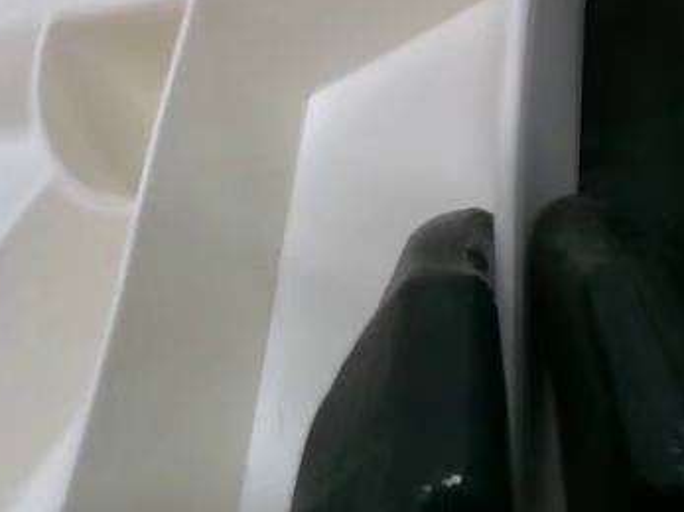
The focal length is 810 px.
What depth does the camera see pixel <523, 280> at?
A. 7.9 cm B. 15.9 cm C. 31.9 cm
A. 7.9 cm
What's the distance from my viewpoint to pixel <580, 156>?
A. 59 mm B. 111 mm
B. 111 mm
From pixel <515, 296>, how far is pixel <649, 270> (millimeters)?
13 mm
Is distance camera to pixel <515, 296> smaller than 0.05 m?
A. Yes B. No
B. No
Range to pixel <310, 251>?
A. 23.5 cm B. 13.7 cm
B. 13.7 cm
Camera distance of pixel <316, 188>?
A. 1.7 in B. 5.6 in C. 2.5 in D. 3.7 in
B. 5.6 in
